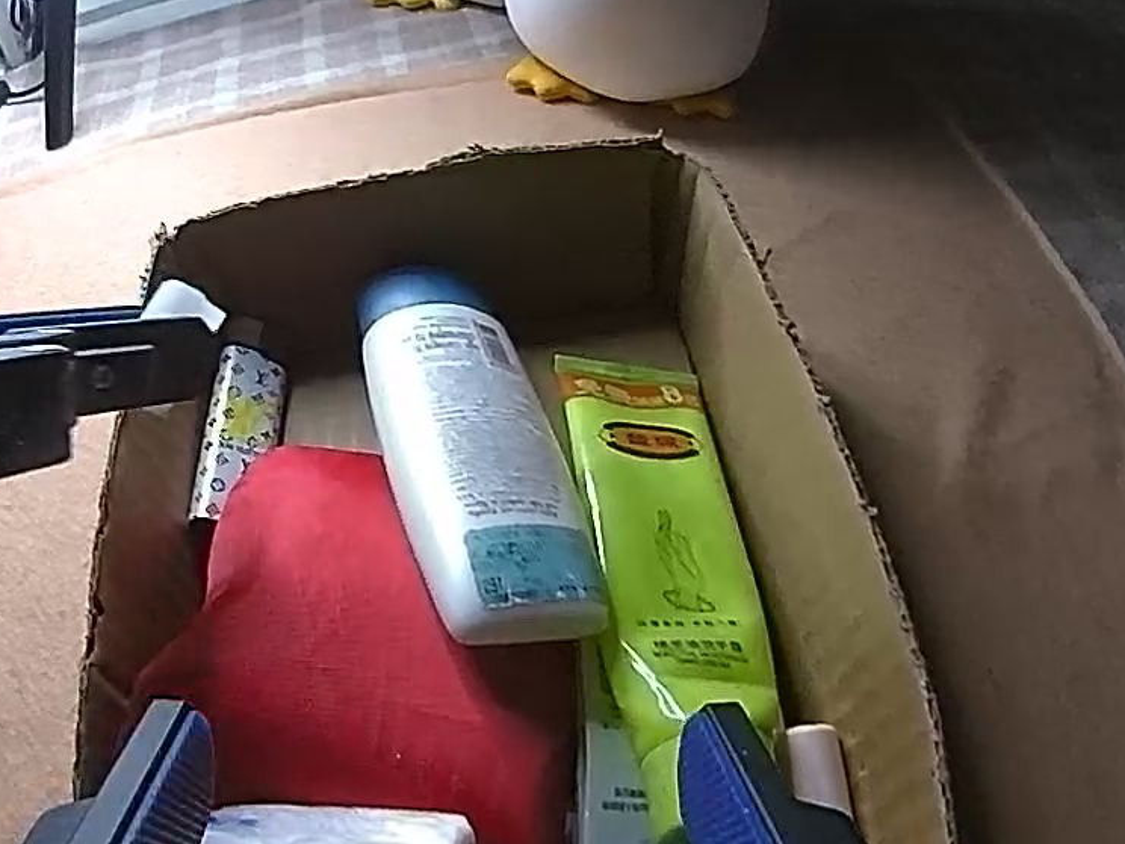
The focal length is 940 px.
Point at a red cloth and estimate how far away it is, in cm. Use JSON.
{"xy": [331, 687], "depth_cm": 19.5}
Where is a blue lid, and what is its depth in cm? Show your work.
Position in the image: (390, 292)
Edges: (358, 304), (467, 285)
Size in the image = sqrt((467 - 358)^2 + (304 - 285)^2) = 111 px
Actual size: about 3.5 cm
Depth = focal length * actual size / size in the image = 940 * 3.5 / 111 = 29.6 cm
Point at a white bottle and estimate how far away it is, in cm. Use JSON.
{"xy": [475, 462], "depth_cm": 22.3}
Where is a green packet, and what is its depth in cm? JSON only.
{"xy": [684, 640], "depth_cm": 20.5}
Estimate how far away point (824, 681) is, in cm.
20.7
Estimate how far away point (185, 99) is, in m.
0.460
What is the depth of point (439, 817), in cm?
17.4
